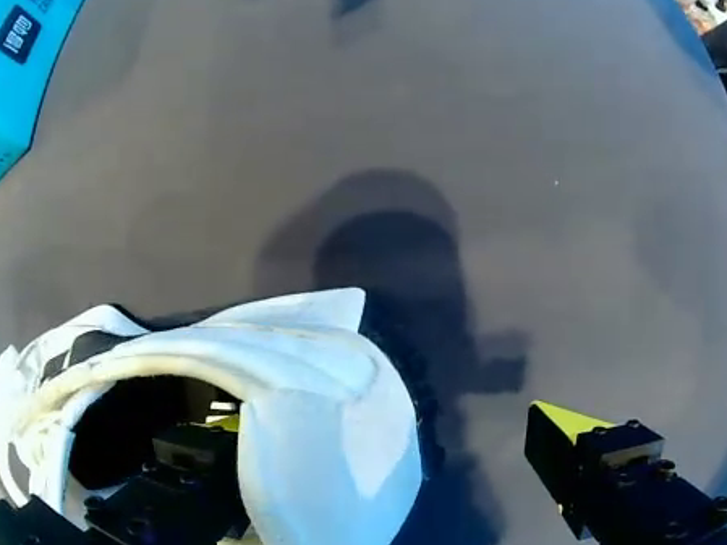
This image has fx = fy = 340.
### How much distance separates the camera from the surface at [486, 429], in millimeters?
152 mm

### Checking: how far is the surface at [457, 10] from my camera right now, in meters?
0.161 m

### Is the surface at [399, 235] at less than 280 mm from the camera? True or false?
true

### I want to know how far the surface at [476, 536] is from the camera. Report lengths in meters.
0.150 m

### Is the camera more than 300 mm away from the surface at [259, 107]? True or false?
false

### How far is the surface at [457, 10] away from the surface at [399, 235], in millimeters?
151 mm

